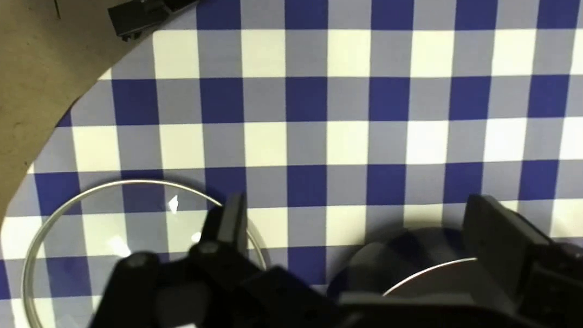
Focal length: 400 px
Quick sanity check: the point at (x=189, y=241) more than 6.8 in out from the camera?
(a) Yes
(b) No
a
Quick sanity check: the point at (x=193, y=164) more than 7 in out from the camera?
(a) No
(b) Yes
b
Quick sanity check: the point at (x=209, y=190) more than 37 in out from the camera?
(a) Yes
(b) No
b
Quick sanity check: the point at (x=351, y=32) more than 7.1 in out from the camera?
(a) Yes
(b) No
a
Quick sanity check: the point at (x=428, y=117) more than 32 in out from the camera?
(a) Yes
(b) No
b
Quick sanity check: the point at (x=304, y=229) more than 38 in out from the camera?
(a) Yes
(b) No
b
